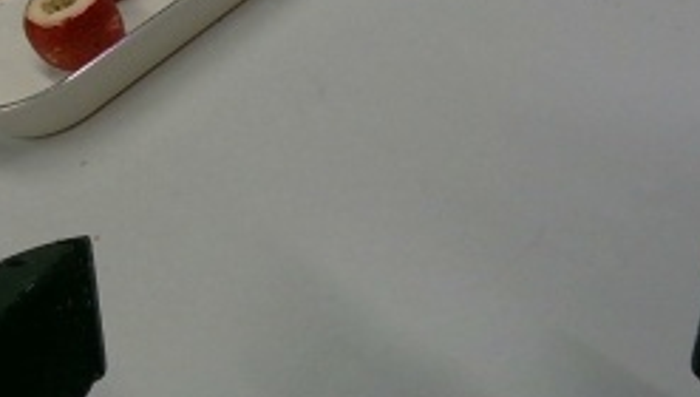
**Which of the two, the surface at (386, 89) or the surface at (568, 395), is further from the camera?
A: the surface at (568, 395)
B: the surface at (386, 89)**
B

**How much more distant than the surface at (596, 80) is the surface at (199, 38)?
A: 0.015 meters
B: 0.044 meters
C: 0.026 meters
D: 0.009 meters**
B

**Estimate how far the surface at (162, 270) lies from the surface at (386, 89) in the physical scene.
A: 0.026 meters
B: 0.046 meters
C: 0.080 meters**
C

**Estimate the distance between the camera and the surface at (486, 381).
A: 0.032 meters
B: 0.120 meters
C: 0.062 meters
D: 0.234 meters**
B

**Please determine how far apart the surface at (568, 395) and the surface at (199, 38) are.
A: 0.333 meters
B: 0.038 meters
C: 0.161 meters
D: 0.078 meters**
C

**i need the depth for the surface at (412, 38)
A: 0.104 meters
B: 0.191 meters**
B

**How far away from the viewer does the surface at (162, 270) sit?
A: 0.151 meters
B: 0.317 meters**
A

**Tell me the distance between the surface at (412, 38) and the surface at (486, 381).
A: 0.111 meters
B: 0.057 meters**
A

